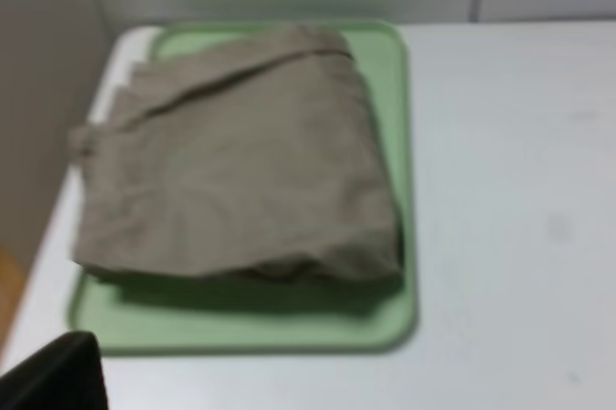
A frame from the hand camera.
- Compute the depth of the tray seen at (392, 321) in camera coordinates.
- 50.2cm
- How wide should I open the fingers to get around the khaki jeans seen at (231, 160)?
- 25.8cm
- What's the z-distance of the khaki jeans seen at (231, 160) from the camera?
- 56.0cm
